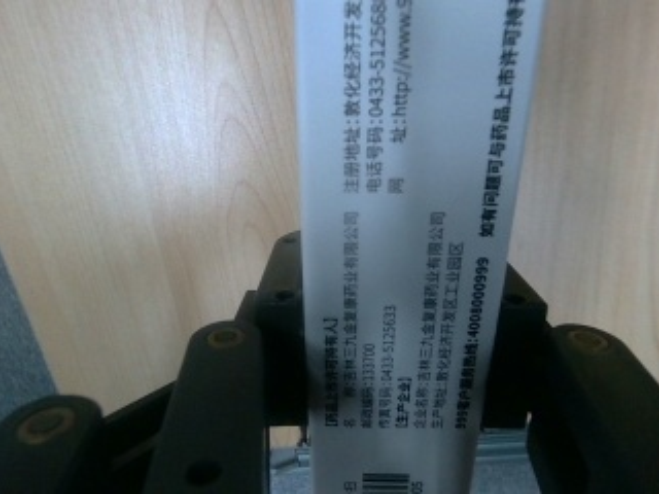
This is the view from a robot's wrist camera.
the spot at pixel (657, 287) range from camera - 24 cm.
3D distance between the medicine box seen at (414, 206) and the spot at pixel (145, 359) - 23 cm.
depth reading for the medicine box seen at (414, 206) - 6 cm.
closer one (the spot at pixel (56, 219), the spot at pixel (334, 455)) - The spot at pixel (334, 455).
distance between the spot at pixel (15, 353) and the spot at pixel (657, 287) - 113 cm.
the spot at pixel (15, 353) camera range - 96 cm.
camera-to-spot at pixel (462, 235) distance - 7 cm.
